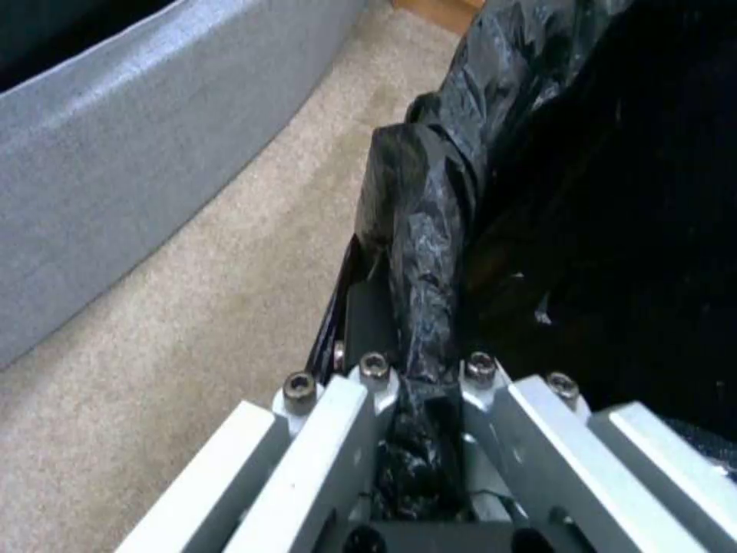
closer one? point column 236, row 127 / point column 126, row 54
Point column 126, row 54
Estimate depth: point column 345, row 94. Roughly is fine.
Approx. 64 cm
Give me the depth of point column 258, row 273. Roughly is fine.
Approx. 48 cm
Estimate how far from the lens point column 459, row 22 is. Roughly is fine.
Approx. 74 cm
